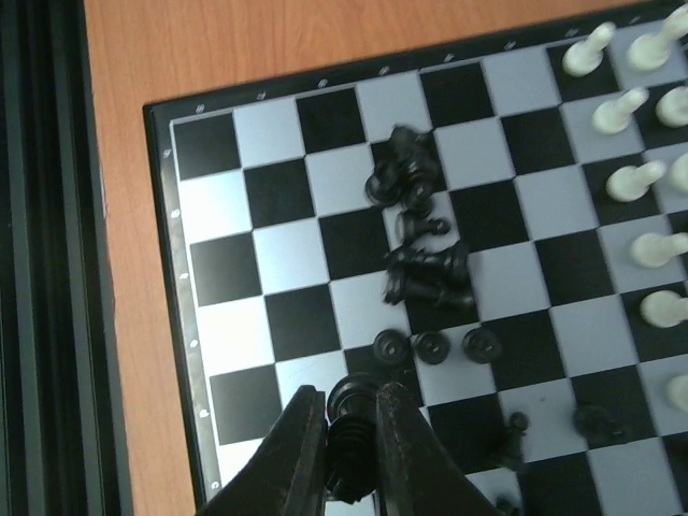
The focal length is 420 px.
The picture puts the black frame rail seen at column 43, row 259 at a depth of twenty-three centimetres.
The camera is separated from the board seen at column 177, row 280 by twenty centimetres.
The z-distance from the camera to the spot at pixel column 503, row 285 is nineteen centimetres.
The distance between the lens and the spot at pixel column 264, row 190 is twenty centimetres.
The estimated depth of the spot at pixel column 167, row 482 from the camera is twenty centimetres.
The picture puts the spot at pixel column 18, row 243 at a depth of twenty-two centimetres.
